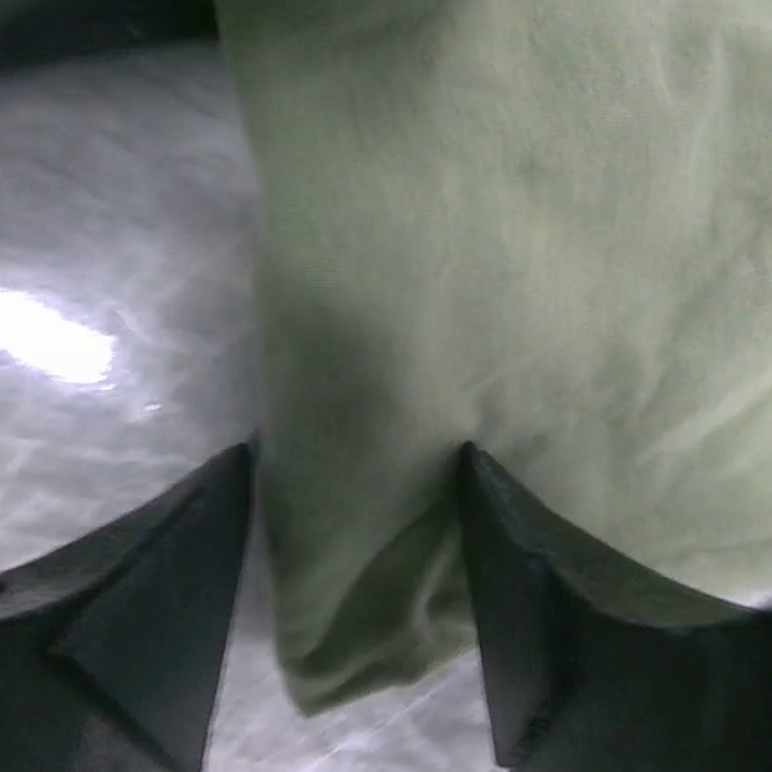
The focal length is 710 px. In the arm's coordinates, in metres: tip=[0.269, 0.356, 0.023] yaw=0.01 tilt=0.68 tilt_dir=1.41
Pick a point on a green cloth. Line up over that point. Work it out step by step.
Green cloth: at (603, 202)
Going straight down, the gripper lands at: (353, 466)
Gap right in the image: about 0.049 m
Gap up in the image: about 0.054 m
Image right, in the arm's axes = (cos(yaw), sin(yaw)) = (cos(0.01), sin(0.01)) = (1.000, 0.010)
Image up, in the arm's axes = (-sin(yaw), cos(yaw)) = (-0.010, 1.000)
Move = gap right * image right + gap up * image up = 0.049 * (1.000, 0.010) + 0.054 * (-0.010, 1.000) = (0.048, 0.054) m
Goal = tip + move = (0.269, 0.356) + (0.048, 0.054) = (0.317, 0.410) m
Length of the move = sqrt(0.048^2 + 0.054^2) = 0.072 m
Already lined up (within 0.02 m)? 0.072 >= 0.02, so no
